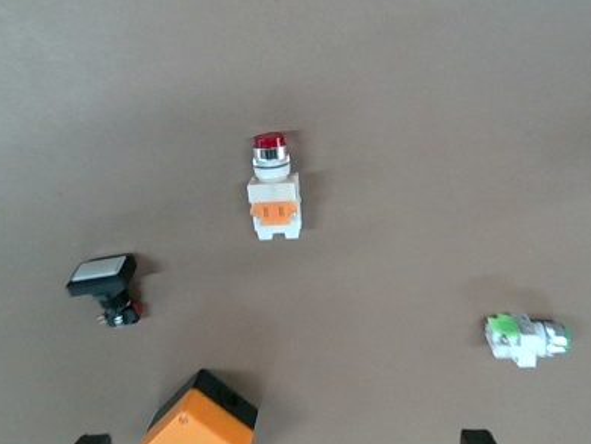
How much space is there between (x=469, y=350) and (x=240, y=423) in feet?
0.702

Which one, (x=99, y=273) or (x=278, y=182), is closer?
(x=278, y=182)

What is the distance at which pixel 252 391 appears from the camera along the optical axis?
1.818ft

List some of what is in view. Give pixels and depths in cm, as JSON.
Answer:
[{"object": "white cap", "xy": [273, 205], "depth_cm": 45.4}]

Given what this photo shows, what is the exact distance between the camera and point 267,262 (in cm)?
50.3

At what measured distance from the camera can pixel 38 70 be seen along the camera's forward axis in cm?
46.2

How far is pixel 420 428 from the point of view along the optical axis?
0.550 m

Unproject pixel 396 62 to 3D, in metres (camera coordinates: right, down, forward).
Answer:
(0.075, -0.117, 0.430)

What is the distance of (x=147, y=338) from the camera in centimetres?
54.4

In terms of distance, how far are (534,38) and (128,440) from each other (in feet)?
1.700

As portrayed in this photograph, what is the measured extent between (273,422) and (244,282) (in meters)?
0.152

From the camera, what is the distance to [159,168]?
1.581ft

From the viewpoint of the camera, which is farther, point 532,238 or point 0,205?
point 0,205

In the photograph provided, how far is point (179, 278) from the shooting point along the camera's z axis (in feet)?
1.697

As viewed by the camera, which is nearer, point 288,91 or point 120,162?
point 288,91

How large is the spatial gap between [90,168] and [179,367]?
0.654 ft

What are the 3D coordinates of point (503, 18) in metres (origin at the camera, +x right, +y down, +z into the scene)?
(0.149, -0.145, 0.411)

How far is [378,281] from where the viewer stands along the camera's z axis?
1.633 feet
